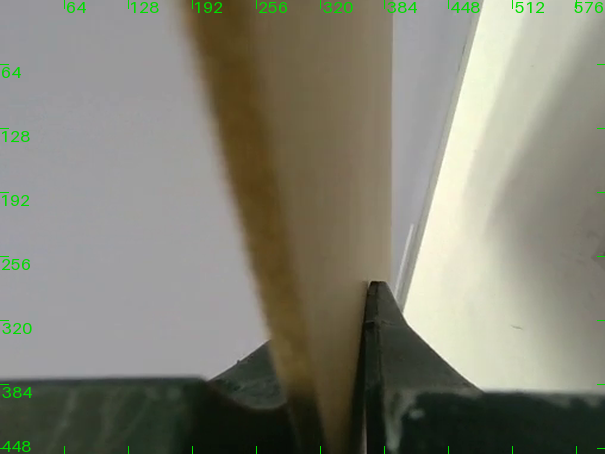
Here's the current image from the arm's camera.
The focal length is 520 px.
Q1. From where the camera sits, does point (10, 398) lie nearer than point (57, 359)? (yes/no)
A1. yes

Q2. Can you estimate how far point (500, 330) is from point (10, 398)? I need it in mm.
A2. 475 mm

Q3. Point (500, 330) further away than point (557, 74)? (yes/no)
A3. yes

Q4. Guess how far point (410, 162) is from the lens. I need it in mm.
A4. 595 mm

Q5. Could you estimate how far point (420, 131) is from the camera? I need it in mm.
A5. 579 mm

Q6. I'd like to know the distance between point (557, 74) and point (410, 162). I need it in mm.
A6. 224 mm

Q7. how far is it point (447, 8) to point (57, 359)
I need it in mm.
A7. 552 mm

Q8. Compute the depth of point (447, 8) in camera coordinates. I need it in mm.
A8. 519 mm

